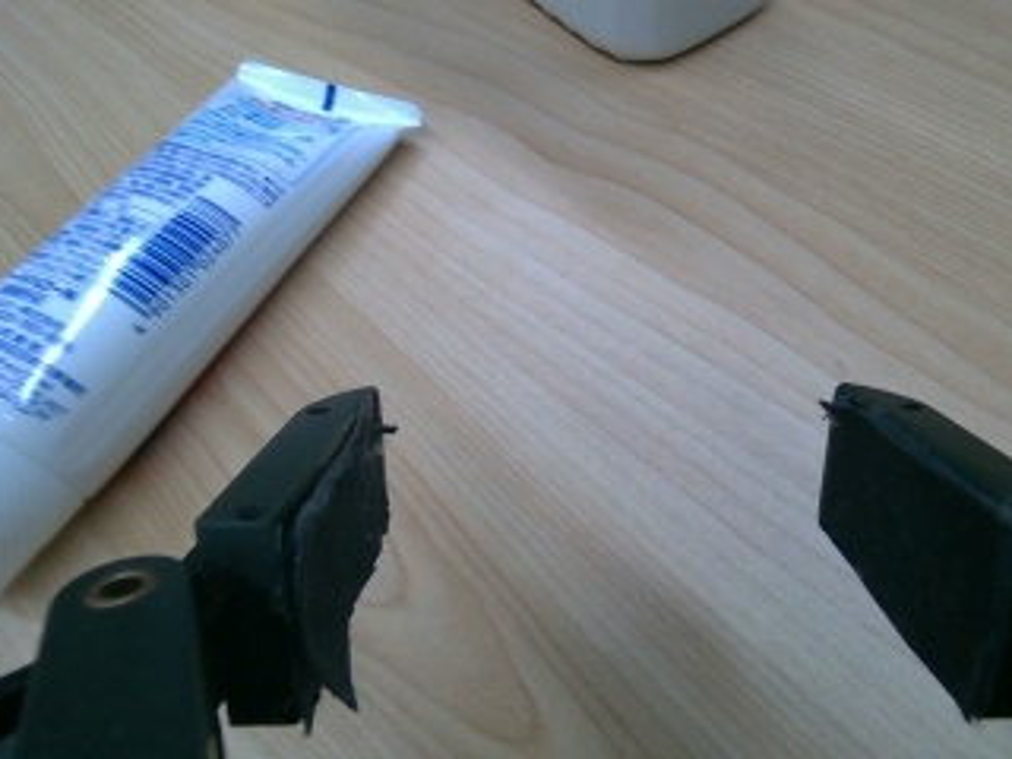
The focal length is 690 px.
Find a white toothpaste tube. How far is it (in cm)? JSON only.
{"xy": [26, 400], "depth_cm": 12.8}
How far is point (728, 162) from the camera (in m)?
0.191
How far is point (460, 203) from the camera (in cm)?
18.8
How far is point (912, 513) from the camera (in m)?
0.079
